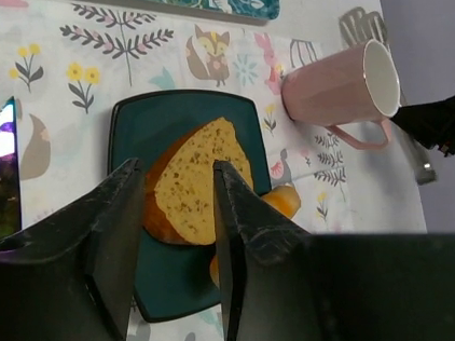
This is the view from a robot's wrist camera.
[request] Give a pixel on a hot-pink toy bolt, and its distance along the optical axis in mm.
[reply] Can't see any hot-pink toy bolt.
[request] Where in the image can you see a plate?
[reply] (142,128)
